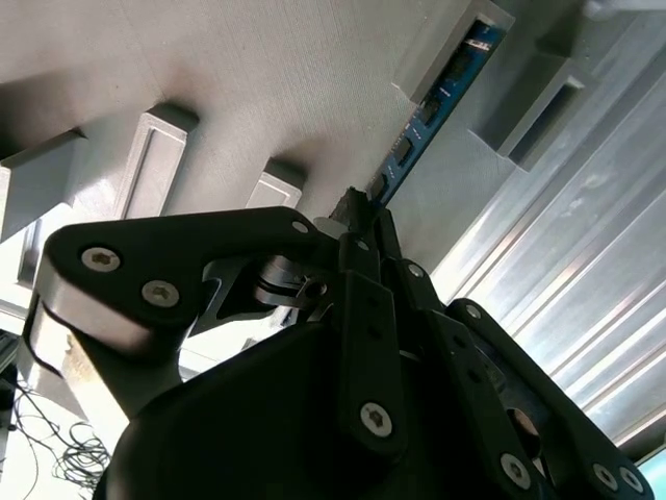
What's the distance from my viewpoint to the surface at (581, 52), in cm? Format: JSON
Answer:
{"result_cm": 14.7}
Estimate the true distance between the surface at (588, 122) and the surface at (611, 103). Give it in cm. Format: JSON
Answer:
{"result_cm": 1.0}
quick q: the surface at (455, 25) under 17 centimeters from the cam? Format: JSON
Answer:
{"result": true}
